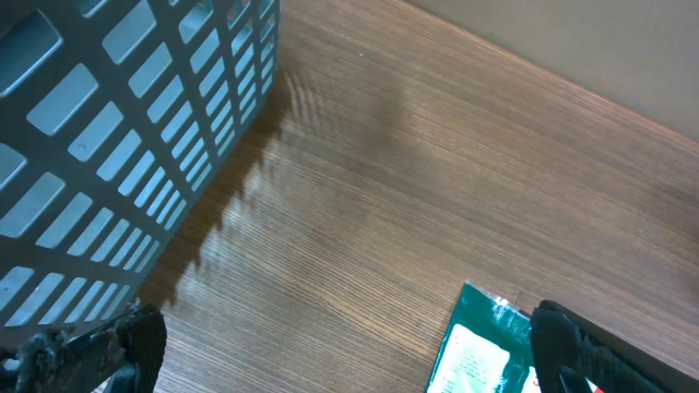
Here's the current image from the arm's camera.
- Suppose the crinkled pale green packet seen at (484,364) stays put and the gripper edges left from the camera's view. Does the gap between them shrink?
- no
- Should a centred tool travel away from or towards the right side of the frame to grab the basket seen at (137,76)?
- away from
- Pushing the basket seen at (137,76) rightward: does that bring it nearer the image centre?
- yes
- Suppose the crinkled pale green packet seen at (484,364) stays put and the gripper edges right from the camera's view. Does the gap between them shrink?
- yes
